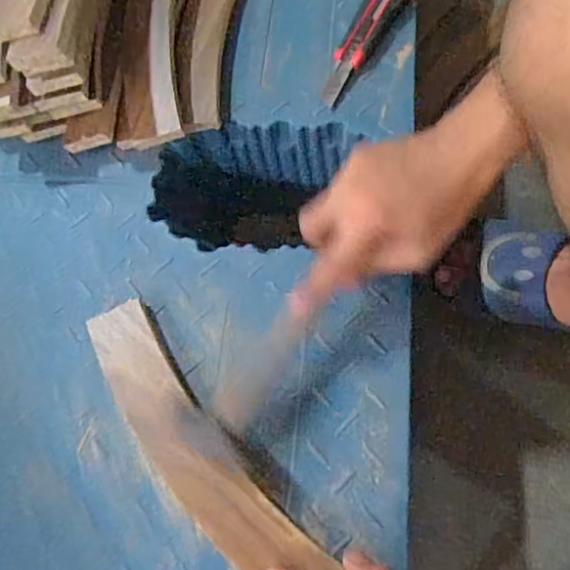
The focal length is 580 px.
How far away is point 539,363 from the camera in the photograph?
0.596 m

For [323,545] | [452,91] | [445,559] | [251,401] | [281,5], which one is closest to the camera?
[323,545]

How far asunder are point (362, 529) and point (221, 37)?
1.602 ft

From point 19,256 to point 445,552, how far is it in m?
0.479

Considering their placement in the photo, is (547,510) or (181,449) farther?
(547,510)

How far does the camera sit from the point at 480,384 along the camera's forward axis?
61.1cm

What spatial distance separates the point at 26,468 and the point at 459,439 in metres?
0.390

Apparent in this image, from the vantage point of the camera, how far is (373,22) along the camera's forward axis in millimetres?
582

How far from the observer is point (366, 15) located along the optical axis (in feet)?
1.927

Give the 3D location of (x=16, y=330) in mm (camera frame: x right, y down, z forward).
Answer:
(-223, 35, 558)

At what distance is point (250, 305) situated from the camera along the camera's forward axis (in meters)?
0.517

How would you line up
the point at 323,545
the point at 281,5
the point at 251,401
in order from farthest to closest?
1. the point at 281,5
2. the point at 251,401
3. the point at 323,545

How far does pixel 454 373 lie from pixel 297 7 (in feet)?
1.408

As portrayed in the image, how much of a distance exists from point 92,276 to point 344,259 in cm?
24.3

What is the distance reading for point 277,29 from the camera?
59.9 cm

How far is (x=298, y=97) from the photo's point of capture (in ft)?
1.888

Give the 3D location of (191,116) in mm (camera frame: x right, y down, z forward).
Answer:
(-86, -166, 577)

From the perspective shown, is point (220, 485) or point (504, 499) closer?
point (220, 485)

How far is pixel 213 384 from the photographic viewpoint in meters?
0.500

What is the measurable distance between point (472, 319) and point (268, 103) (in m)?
0.313

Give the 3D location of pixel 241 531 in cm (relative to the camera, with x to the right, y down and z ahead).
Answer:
(-2.5, 17.4, 44.9)

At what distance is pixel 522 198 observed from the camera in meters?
0.599

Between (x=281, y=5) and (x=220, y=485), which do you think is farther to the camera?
(x=281, y=5)
